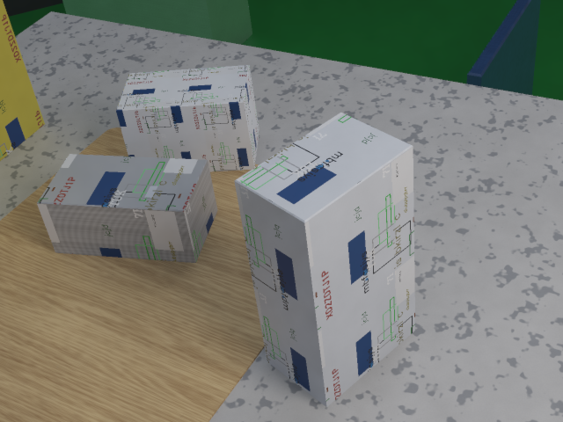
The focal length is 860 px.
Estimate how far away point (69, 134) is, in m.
0.886
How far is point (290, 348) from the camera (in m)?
0.580
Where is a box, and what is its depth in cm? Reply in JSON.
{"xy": [129, 207], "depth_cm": 68.6}
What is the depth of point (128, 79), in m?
0.806
